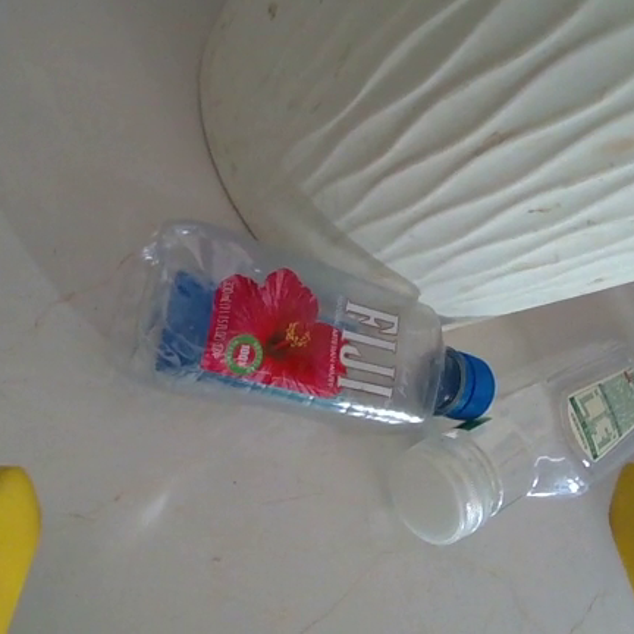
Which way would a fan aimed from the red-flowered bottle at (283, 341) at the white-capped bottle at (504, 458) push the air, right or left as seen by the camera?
right
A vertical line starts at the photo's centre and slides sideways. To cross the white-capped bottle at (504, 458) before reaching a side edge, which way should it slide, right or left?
right
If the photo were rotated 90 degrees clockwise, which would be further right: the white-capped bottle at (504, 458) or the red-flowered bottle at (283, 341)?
the red-flowered bottle
